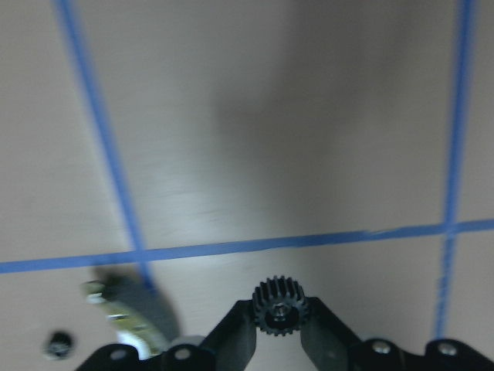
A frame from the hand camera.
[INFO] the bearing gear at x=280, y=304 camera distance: 14 cm
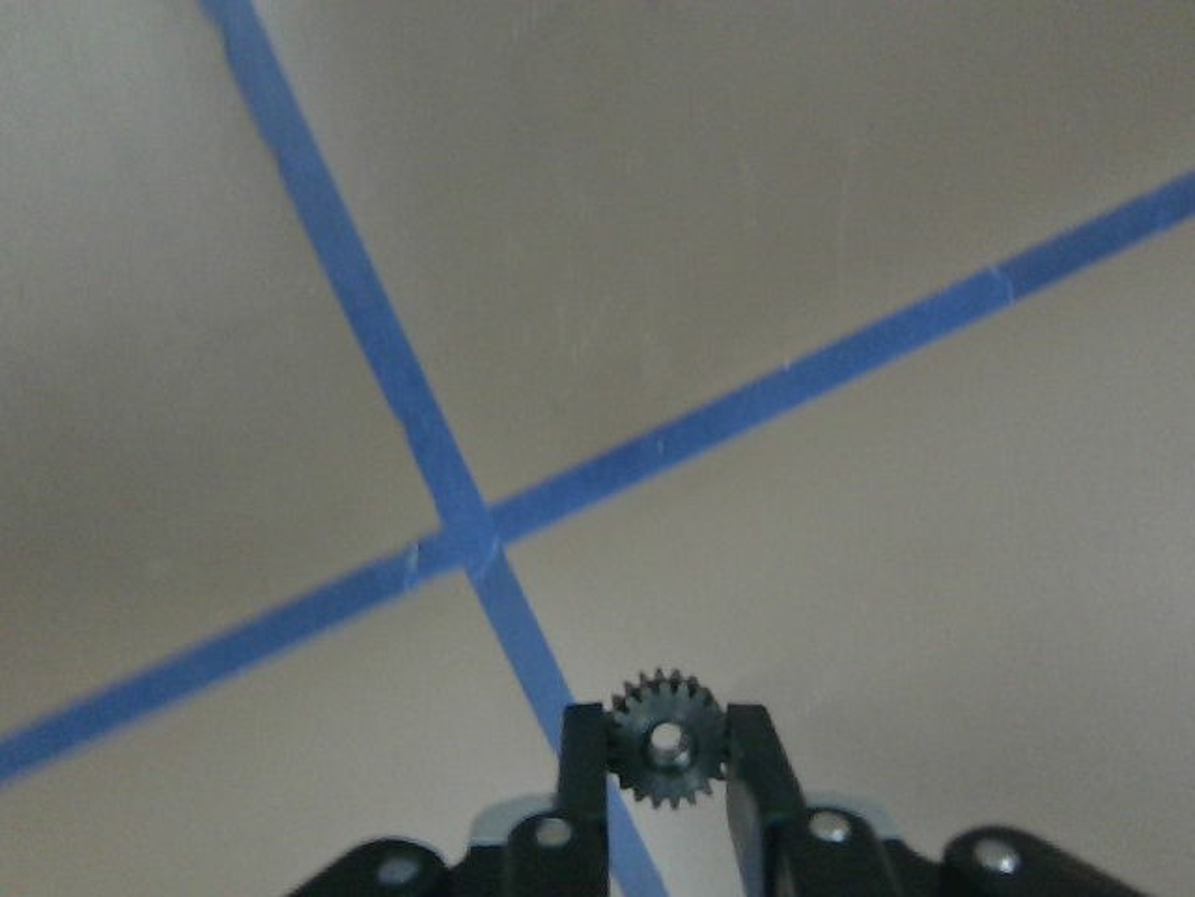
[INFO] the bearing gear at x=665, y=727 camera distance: 16 cm
